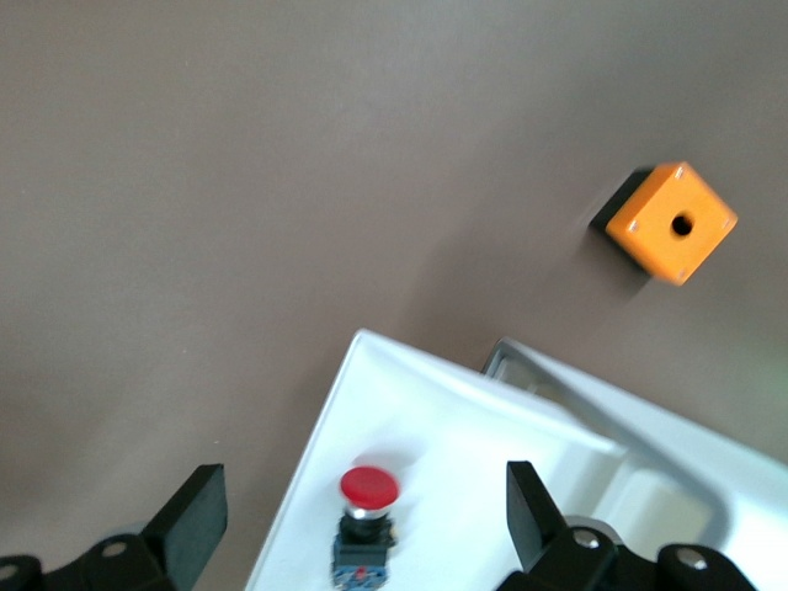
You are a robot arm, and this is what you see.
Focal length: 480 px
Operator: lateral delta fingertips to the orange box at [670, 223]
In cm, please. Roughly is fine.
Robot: 25 centimetres right
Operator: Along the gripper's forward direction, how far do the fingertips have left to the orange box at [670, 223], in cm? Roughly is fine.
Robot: 25 centimetres
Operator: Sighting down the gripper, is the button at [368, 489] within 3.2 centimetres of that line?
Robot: No
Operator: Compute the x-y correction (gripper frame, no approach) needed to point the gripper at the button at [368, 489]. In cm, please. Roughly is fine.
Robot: 1 centimetre left, then 7 centimetres down
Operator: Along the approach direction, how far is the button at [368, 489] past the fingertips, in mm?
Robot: 125 millimetres
